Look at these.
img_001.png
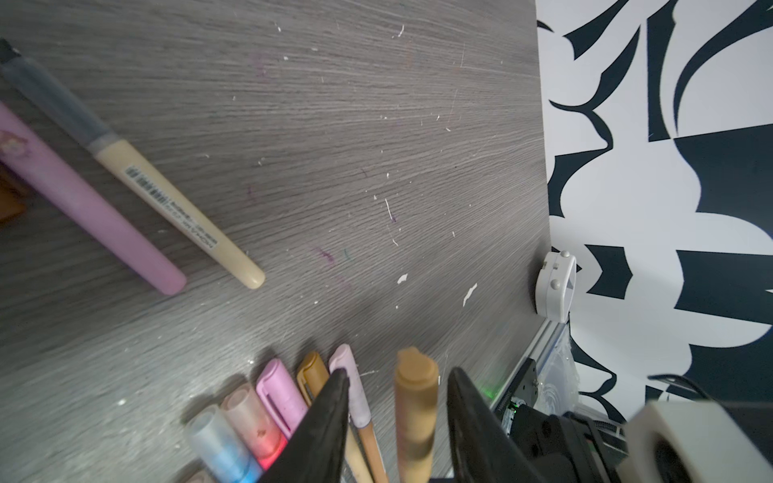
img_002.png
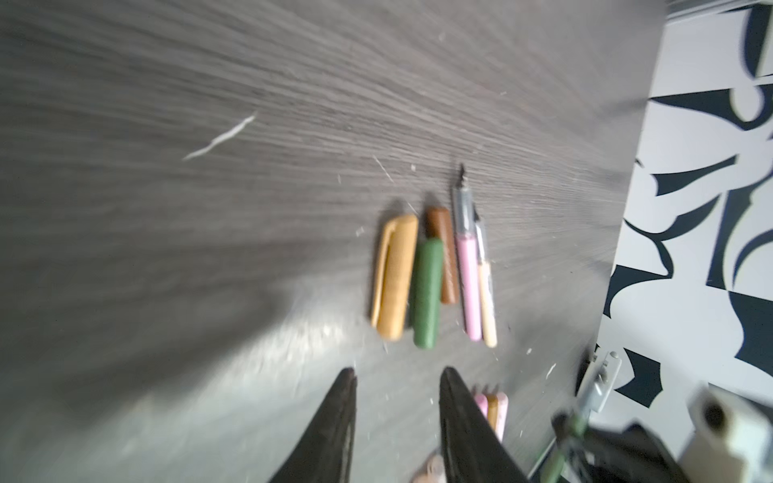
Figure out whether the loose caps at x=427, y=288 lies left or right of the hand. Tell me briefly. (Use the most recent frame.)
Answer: I'd say right.
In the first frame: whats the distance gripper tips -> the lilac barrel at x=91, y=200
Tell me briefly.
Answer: That's about 13.4 cm.
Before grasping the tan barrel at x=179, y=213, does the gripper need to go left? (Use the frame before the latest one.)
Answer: yes
